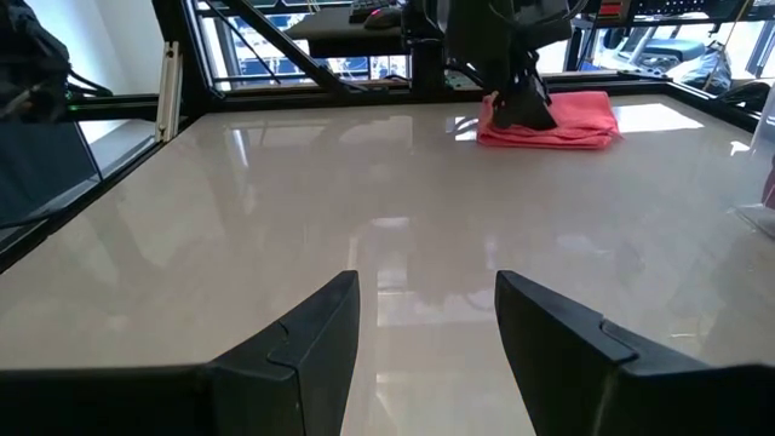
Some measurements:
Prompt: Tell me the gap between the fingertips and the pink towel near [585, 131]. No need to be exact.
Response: about 0.43 m

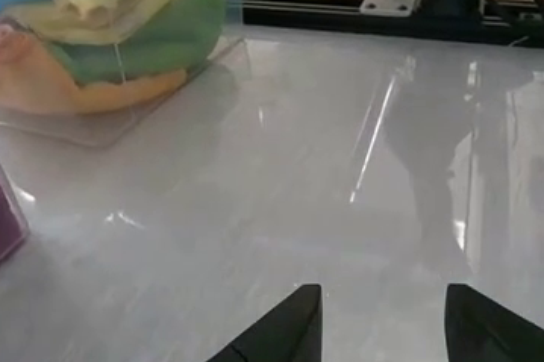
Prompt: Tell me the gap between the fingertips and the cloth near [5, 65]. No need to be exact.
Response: about 0.33 m

